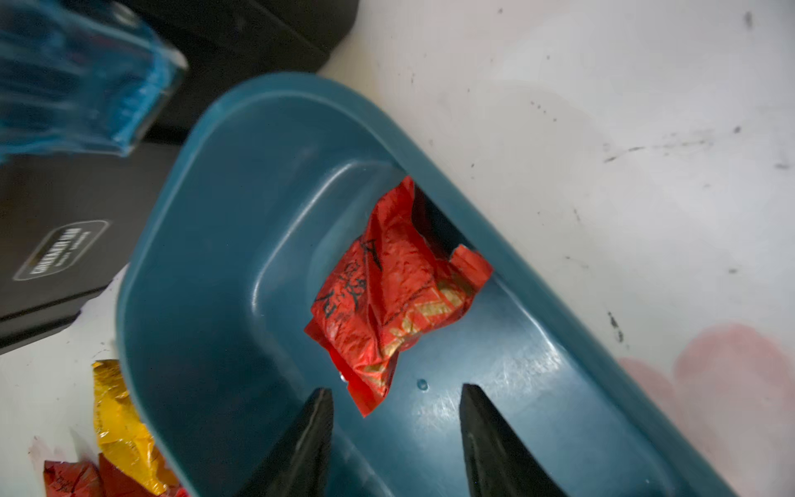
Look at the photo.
For alignment with the red sachet at <396, 292>, how should the TCP move sideways and vertically in the tool frame, in inches? 0.0 to the right; 0.9 up
How far must the end effector move forward until its tips are level with the red sachet at <396, 292>, in inches? Digits only. 1.0
